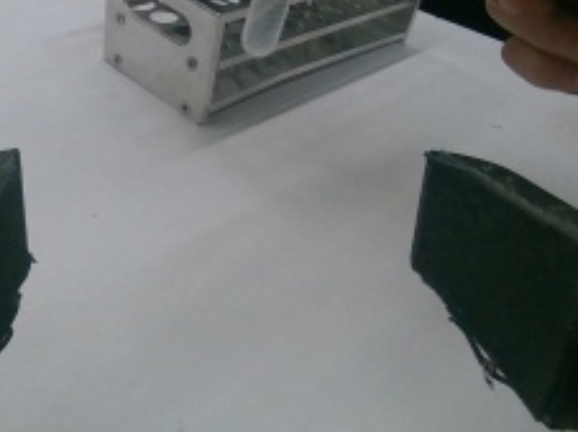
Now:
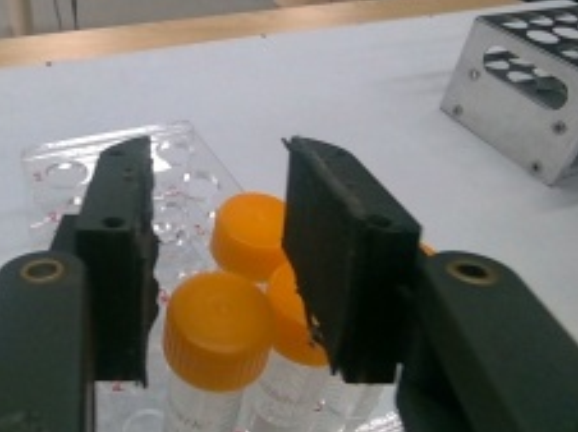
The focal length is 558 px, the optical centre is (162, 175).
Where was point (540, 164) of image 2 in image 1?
[187, 104]
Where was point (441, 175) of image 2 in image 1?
[90, 130]
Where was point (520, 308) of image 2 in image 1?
on the gripper
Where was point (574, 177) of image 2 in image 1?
[222, 113]
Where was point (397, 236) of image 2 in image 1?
on the gripper
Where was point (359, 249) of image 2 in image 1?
on the gripper
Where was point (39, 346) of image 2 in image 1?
on the gripper
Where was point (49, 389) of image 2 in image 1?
on the gripper
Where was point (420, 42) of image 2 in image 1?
out of view
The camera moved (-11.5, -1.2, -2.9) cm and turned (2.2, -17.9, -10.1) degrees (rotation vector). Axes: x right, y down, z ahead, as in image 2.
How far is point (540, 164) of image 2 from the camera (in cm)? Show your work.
Match in image 1: (187, 104)
Lens distortion: small
Corrected for the turn = (187, 104) rotated by (-2.2, 17.9, 10.1) degrees = (380, 144)
Parallax in x = 380 - 540 = -160 px
Pixels from centre = 380 - 162 = 218 px
Depth = (focal length * move right - pixels from centre * move ahead) / parallax = (558 * (-11.5) - 218 * (-2.9)) / (-160) = (-6417 - (-632.2)) / (-160) = -5784.8 / (-160) = 36.2 cm
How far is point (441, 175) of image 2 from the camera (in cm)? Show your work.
Match in image 1: (90, 130)
Lens distortion: small
Corrected for the turn = (90, 130) rotated by (-2.2, 17.9, 10.1) degrees = (272, 155)
Parallax in x = 272 - 441 = -169 px
Pixels from centre = 272 - 162 = 110 px
Depth = (focal length * move right - pixels from centre * move ahead) / parallax = (558 * (-11.5) - 110 * (-2.9)) / (-169) = (-6417 - (-319)) / (-169) = -6098 / (-169) = 36.1 cm
